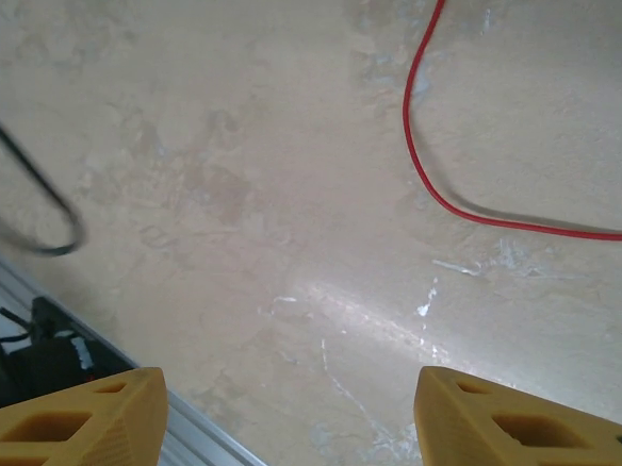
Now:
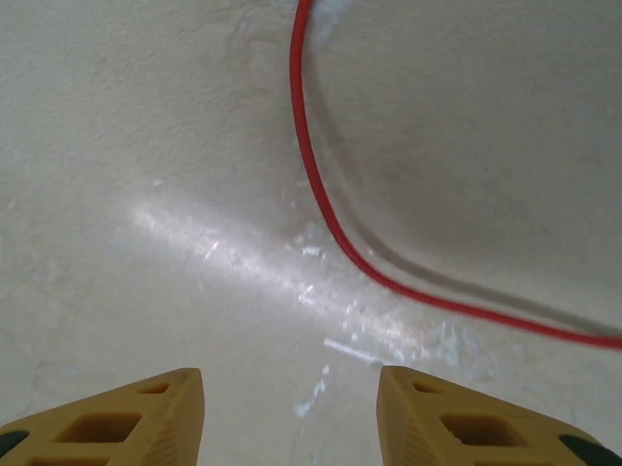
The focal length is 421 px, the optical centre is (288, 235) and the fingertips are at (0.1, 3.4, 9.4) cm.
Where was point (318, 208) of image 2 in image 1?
[422, 182]
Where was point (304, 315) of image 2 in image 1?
[418, 246]
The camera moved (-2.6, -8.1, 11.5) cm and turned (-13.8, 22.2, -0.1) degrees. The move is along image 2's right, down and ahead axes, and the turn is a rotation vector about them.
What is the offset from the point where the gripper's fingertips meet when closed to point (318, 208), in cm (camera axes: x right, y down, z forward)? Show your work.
Match in image 1: (422, 182)
Lens distortion: small
With the camera's turn undone = (422, 182) rotated by (13.8, -22.2, 0.1) degrees = (257, 78)
Parallax in y = 78 − 208 = -130 px
Pixels from centre = 78 − 235 = -157 px
Depth = (focal length × move down − pixels from centre × move ahead) ÷ parallax = (421 × (-8.1) − (-157) × 11.5) ÷ (-130) = (-3410.1 − (-1805.5)) ÷ (-130) = -1604.6 ÷ (-130) = 12.3 cm
Right of the camera = (x − centre x) × depth ÷ focal length = (318 − 288) × 12.3 ÷ 421 = 0.9 cm
Down from the camera = (y − centre y) × depth ÷ focal length = (208 − 235) × 12.3 ÷ 421 = -0.8 cm
From the fingertips = (right, down, depth) − fingertips = (0.9, -0.8, 12.3) − (0.1, 3.4, 9.4) = (0.8, -4.2, 2.9) cm
If I closed now, would that point be between the fingertips? no
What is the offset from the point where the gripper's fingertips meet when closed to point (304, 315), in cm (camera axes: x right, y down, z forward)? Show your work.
Match in image 1: (418, 246)
Lens distortion: small
With the camera's turn undone = (418, 246) rotated by (13.8, -22.2, 0.1) degrees = (251, 144)
Parallax in y = 144 − 315 = -171 px
Pixels from centre = 144 − 235 = -91 px
Depth = (focal length × move down − pixels from centre × move ahead) ÷ parallax = (421 × (-8.1) − (-91) × 11.5) ÷ (-171) = (-3410.1 − (-1046.5)) ÷ (-171) = -2363.6 ÷ (-171) = 13.8 cm
Right of the camera = (x − centre x) × depth ÷ focal length = (304 − 288) × 13.8 ÷ 421 = 0.5 cm
Down from the camera = (y − centre y) × depth ÷ focal length = (315 − 235) × 13.8 ÷ 421 = 2.6 cm
From the fingertips = (right, down, depth) − fingertips = (0.5, 2.6, 13.8) − (0.1, 3.4, 9.4) = (0.4, -0.8, 4.4) cm
If I closed now, would that point be between the fingertips? no
